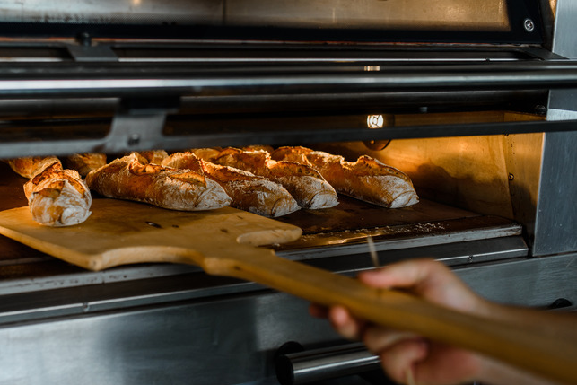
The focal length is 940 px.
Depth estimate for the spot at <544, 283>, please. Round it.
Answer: Depth: 132 centimeters.
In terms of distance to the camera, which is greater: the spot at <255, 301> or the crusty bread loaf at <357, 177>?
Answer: The crusty bread loaf at <357, 177> is further away.
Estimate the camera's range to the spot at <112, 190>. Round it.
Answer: It's about 138 centimeters away.
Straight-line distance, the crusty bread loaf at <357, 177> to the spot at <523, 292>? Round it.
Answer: It's about 30 centimeters.
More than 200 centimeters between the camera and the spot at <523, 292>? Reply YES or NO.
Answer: NO
